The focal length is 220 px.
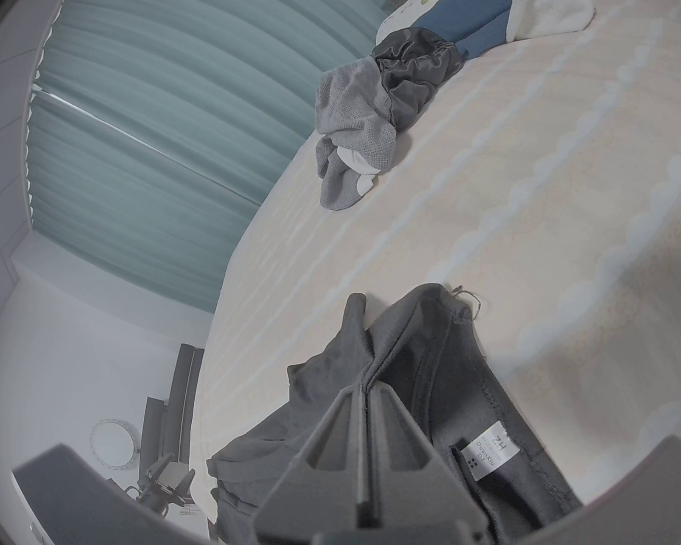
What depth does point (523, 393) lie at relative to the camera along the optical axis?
8.2 cm

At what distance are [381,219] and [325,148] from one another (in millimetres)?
225

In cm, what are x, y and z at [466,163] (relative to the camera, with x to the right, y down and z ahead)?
(11.2, -9.9, 16.7)

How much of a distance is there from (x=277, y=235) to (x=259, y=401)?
0.422 meters

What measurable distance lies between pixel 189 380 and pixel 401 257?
8.359ft

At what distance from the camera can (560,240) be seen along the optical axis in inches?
3.53

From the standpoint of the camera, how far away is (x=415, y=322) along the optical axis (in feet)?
0.404

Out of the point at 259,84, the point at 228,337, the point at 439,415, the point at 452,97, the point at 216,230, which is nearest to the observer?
the point at 439,415

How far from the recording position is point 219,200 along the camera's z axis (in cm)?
157.5

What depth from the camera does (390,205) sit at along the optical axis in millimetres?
233

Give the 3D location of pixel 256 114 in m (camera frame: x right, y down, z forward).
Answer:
(-0.550, -0.993, 1.178)

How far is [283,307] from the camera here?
361 mm

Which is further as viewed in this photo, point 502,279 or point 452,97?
point 452,97

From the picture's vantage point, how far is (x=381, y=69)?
0.270 metres

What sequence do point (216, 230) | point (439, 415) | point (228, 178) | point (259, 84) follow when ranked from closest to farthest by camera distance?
1. point (439, 415)
2. point (259, 84)
3. point (228, 178)
4. point (216, 230)

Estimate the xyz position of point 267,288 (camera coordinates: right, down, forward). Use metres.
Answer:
(-0.161, 0.034, 0.477)

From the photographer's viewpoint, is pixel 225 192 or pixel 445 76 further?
pixel 225 192

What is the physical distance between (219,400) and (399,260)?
608mm

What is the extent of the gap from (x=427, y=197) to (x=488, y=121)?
0.104m

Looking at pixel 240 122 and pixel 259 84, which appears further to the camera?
pixel 240 122

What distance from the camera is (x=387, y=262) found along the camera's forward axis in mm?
203

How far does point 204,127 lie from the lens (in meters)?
1.187

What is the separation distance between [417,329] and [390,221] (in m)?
0.133
